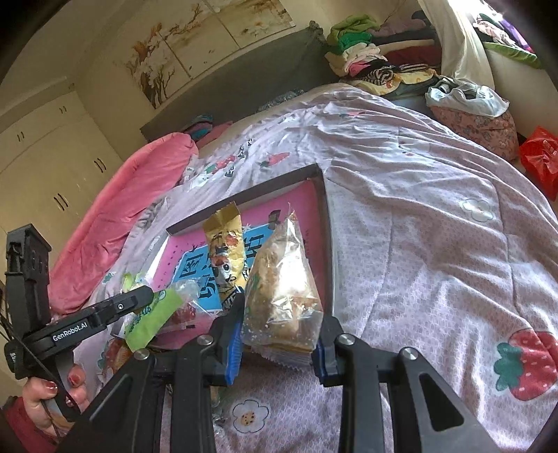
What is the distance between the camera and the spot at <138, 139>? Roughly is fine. The spot at <138, 139> sits about 207 cm away.
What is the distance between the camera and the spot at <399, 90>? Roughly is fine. The spot at <399, 90> sits about 94 cm away.
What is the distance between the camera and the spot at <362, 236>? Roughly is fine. The spot at <362, 236> sits about 19 cm away.
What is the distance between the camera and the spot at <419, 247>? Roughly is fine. The spot at <419, 247> sits about 15 cm away.
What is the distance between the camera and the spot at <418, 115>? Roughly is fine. The spot at <418, 115> sits about 32 cm away.
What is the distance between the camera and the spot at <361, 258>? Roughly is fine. The spot at <361, 258> sits about 17 cm away.
